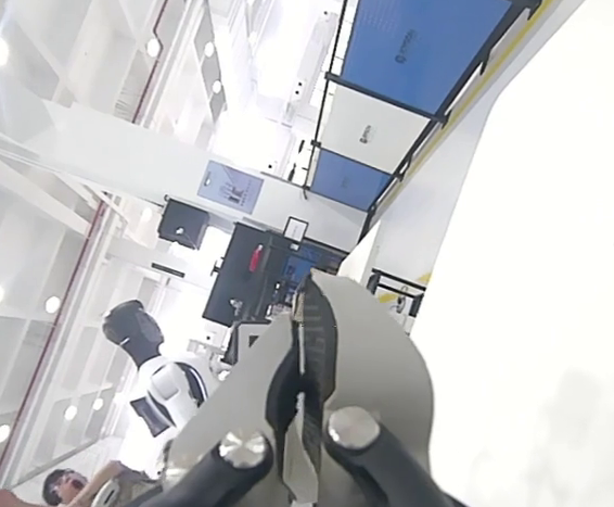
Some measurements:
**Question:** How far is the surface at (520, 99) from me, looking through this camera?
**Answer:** About 0.561 metres

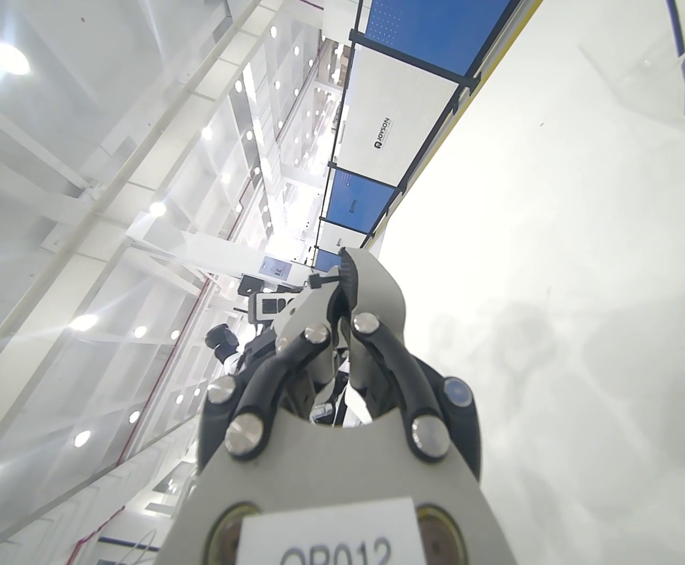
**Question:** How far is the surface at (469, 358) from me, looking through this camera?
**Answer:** About 0.242 metres

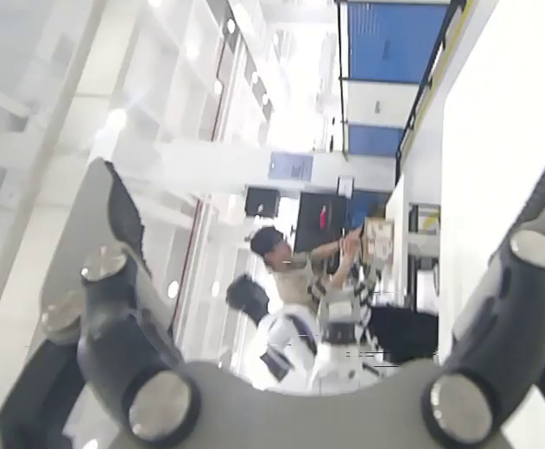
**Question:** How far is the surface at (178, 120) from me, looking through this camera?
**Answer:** About 5.132 metres

